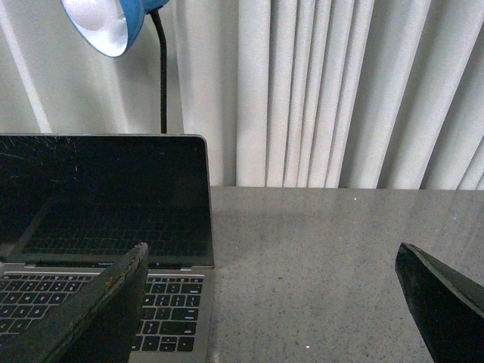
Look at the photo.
(1) How far do I shift left or right to line up with the laptop?
[A] left by 188 mm
[B] right by 188 mm
Solution: [A]
